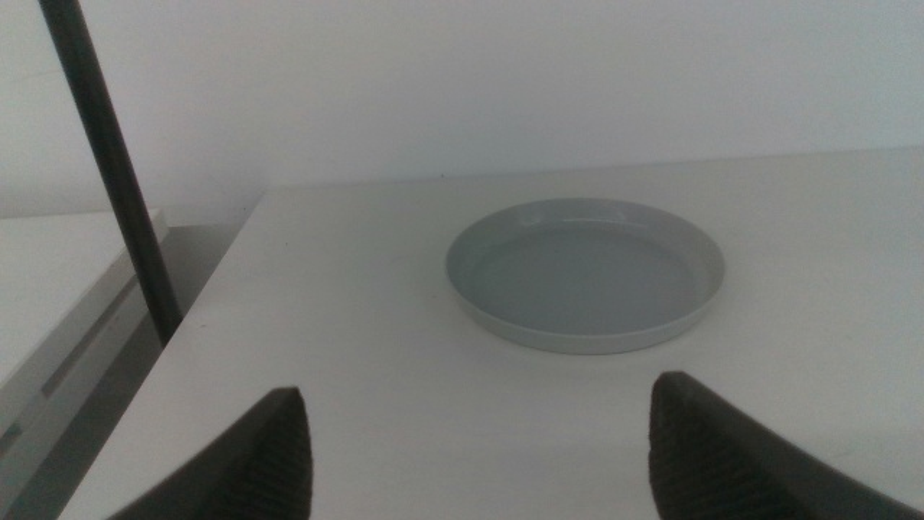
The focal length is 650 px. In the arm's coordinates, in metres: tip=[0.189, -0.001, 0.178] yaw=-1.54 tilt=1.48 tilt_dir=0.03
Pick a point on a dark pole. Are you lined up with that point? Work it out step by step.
Dark pole: pixel (111, 159)
Going straight down, the gripper lands: below the image
Offset right in the image ≈ -0.214 m
Offset up in the image ≈ 0.291 m
Image right, in the arm's axes = (cos(yaw), sin(yaw)) = (cos(-1.54), sin(-1.54)) = (0.031, -1.000)
Image up, in the arm's axes = (-sin(yaw), cos(yaw)) = (1.000, 0.031)
Move = offset right · image right + offset up · image up = -0.214 · (0.031, -1.000) + 0.291 · (1.000, 0.031) = (0.284, 0.223) m
Goal = tip + move = (0.189, -0.001) + (0.284, 0.223) = (0.473, 0.222) m
Length of the move = √(0.284² + 0.223²) = 0.361 m
Lined up (within 0.02 m)? 0.361 ≥ 0.02, so no
